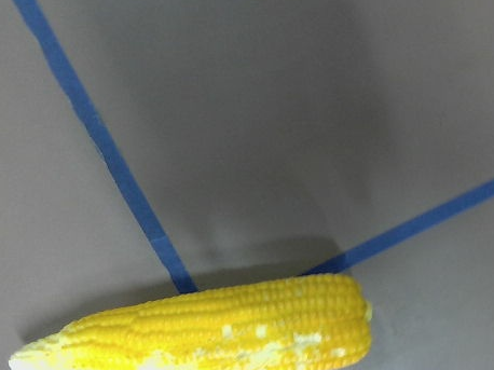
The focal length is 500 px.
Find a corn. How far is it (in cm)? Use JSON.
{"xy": [274, 329], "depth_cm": 24.6}
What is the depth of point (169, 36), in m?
0.26
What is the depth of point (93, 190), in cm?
26.6
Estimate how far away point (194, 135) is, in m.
0.27
